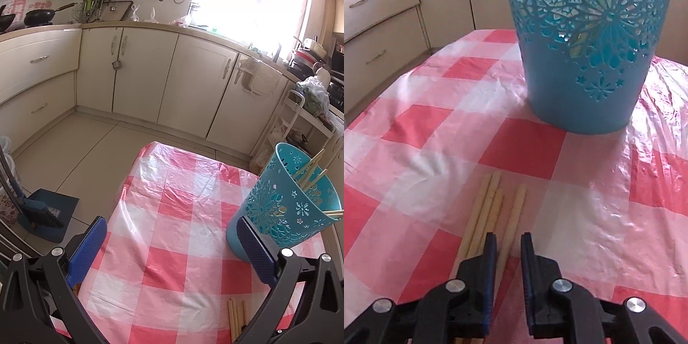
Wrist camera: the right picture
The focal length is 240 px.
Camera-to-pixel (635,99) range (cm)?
16.9 cm
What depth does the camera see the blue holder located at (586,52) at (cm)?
12.9 cm
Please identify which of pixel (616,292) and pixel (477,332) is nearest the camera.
pixel (477,332)
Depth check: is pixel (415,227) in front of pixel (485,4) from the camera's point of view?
yes
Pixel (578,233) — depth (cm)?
13.2 cm
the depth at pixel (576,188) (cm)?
15.3 cm
